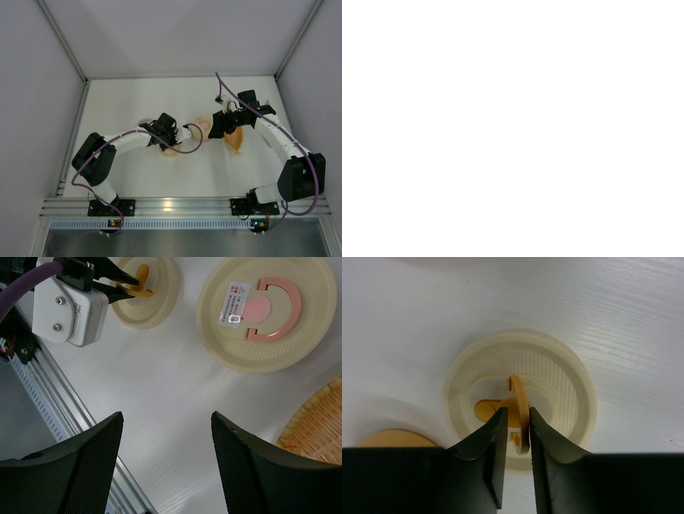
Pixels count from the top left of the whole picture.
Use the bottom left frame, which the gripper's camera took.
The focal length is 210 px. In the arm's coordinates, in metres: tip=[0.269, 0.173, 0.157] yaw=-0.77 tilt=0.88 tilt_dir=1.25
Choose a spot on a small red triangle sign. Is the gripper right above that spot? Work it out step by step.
Small red triangle sign: pixel (241, 289)
Where the gripper would land: (217, 392)
Gap right in the image ≈ 0.037 m
Gap up in the image ≈ 0.104 m
Image right, in the arm's axes = (cos(yaw), sin(yaw)) = (cos(-0.77), sin(-0.77)) = (0.718, -0.696)
Image up, in the arm's axes = (-sin(yaw), cos(yaw)) = (0.696, 0.718)
Move = gap right · image right + gap up · image up = 0.037 · (0.718, -0.696) + 0.104 · (0.696, 0.718) = (0.099, 0.049) m
Goal = tip + move = (0.269, 0.173) + (0.099, 0.049) = (0.368, 0.222) m
Length of the move = √(0.099² + 0.049²) = 0.110 m
Lined up (within 0.02 m)? 0.110 ≥ 0.02, so no
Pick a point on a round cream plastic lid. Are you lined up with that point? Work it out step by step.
Round cream plastic lid: pixel (283, 348)
Where the gripper would land: (217, 392)
Gap right in the image ≈ 0.074 m
Gap up in the image ≈ 0.052 m
Image right, in the arm's axes = (cos(yaw), sin(yaw)) = (cos(-0.77), sin(-0.77)) = (0.718, -0.696)
Image up, in the arm's axes = (-sin(yaw), cos(yaw)) = (0.696, 0.718)
Move = gap right · image right + gap up · image up = 0.074 · (0.718, -0.696) + 0.052 · (0.696, 0.718) = (0.089, -0.014) m
Goal = tip + move = (0.269, 0.173) + (0.089, -0.014) = (0.358, 0.159) m
Length of the move = √(0.089² + (-0.014)²) = 0.090 m
Lined up (within 0.02 m)? 0.090 ≥ 0.02, so no
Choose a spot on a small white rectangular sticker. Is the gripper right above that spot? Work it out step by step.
Small white rectangular sticker: pixel (234, 304)
Where the gripper would land: (217, 392)
Gap right in the image ≈ 0.031 m
Gap up in the image ≈ 0.091 m
Image right, in the arm's axes = (cos(yaw), sin(yaw)) = (cos(-0.77), sin(-0.77)) = (0.718, -0.696)
Image up, in the arm's axes = (-sin(yaw), cos(yaw)) = (0.696, 0.718)
Move = gap right · image right + gap up · image up = 0.031 · (0.718, -0.696) + 0.091 · (0.696, 0.718) = (0.086, 0.044) m
Goal = tip + move = (0.269, 0.173) + (0.086, 0.044) = (0.355, 0.217) m
Length of the move = √(0.086² + 0.044²) = 0.097 m
Lined up (within 0.02 m)? 0.097 ≥ 0.02, so no
